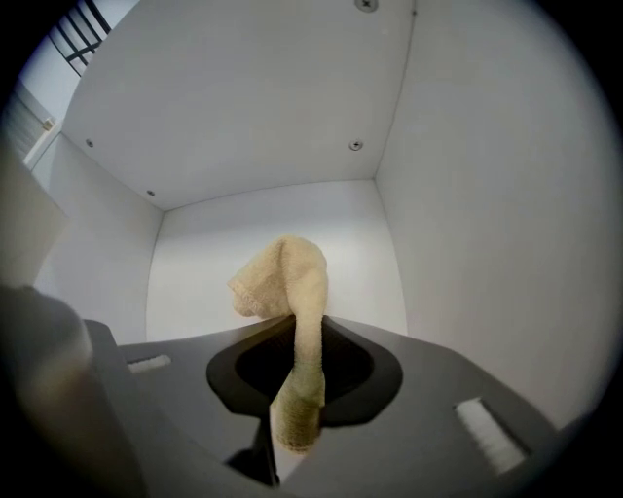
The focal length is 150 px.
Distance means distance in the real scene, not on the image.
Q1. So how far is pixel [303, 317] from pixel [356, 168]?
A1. 171 mm

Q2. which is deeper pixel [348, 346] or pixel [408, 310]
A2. Pixel [408, 310]

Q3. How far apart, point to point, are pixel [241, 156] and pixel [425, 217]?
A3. 188 mm

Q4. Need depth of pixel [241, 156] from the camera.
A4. 139 mm

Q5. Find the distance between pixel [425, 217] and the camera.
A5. 96 mm

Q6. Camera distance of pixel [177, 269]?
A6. 176 mm

